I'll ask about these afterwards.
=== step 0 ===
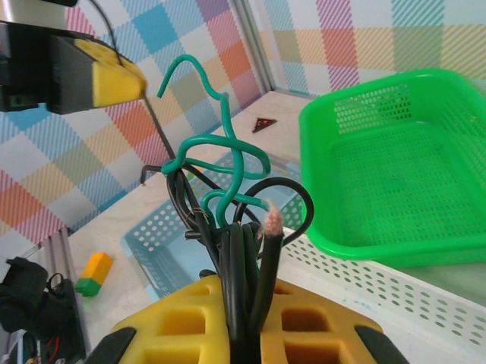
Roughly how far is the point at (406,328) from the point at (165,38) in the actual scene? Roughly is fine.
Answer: roughly 0.78 m
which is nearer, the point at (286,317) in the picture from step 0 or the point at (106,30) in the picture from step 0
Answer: the point at (286,317) in the picture from step 0
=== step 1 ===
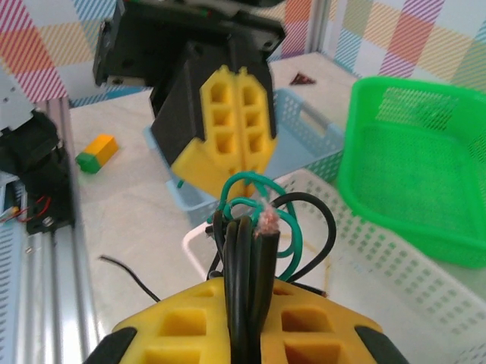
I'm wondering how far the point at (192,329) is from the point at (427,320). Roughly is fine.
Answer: roughly 0.40 m
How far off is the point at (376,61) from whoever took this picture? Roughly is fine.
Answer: roughly 0.76 m
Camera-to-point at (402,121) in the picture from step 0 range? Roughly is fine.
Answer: roughly 0.58 m
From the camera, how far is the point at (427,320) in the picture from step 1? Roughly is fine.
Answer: roughly 0.36 m
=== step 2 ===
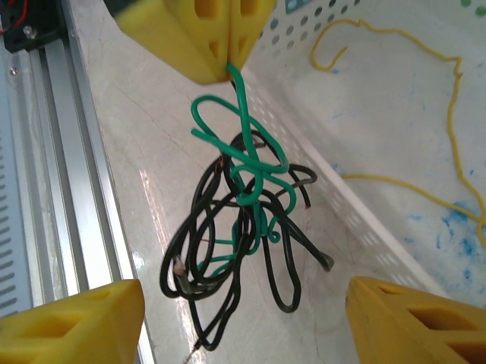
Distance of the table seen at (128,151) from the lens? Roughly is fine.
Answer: roughly 0.28 m
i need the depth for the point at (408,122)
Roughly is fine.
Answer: roughly 0.24 m
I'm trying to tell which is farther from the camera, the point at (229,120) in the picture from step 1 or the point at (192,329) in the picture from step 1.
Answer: the point at (229,120) in the picture from step 1
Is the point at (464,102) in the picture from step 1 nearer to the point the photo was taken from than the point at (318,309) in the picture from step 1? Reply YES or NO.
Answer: NO
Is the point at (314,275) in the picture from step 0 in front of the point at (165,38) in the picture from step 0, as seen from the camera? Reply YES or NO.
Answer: YES
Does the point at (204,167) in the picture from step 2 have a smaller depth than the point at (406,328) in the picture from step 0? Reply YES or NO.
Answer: YES
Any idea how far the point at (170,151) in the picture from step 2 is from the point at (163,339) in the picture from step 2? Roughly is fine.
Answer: roughly 0.15 m
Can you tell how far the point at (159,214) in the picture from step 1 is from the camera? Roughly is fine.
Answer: roughly 0.49 m
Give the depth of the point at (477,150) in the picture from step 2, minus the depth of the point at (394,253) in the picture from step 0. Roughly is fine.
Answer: -0.08 m
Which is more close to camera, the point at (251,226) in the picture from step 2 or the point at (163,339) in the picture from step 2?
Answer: the point at (251,226) in the picture from step 2
